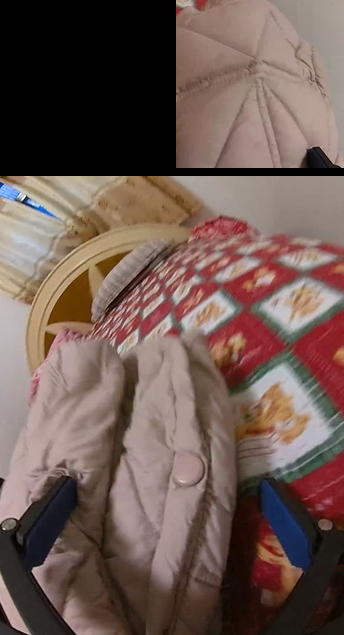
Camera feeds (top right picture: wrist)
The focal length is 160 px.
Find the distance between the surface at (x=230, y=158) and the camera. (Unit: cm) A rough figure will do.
I'd say 8 cm.
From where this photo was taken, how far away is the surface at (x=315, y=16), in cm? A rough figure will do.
The depth is 146 cm.
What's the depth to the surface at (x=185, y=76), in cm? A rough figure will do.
10 cm or so.
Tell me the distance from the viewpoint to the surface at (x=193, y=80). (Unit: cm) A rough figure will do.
It's about 10 cm away.
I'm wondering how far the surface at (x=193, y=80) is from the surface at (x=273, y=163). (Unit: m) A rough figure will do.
roughly 0.07 m
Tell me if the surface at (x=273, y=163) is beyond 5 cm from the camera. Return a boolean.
true
